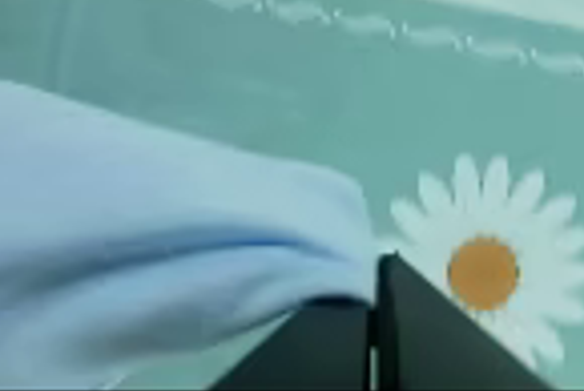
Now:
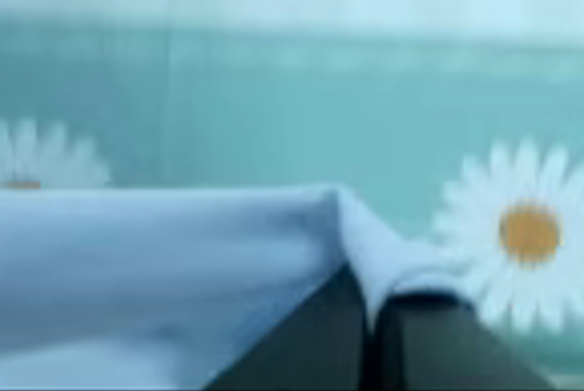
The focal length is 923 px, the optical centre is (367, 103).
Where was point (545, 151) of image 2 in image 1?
[521, 177]
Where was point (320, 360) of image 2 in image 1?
on the gripper
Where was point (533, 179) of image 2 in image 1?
[499, 208]
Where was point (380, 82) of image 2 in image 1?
[338, 60]
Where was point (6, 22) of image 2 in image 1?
out of view
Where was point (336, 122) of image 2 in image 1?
[276, 103]
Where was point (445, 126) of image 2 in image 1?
[407, 129]
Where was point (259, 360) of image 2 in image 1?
on the gripper
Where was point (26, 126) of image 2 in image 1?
out of view
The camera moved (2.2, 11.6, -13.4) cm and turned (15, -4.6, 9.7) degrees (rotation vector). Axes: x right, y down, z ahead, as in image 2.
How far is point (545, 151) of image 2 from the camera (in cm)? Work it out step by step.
Match in image 1: (521, 177)
Lens distortion: small
With the camera's turn undone = (521, 177) rotated by (-15, 4.6, -9.7) degrees = (642, 397)
Shift in y = 397 - 151 = 246 px
Pixels from centre = 397 - 103 = 294 px
Depth = (focal length * move down - pixels from centre * move ahead) / shift = (923 * 11.6 - 294 * (-13.4)) / 246 = (10706.8 - (-3939.6)) / 246 = 14646.4 / 246 = 59.5 cm
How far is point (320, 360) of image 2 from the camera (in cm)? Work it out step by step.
Match in image 1: it moves with the camera, so can't triangulate
Depth by eye ~ 14.1 cm
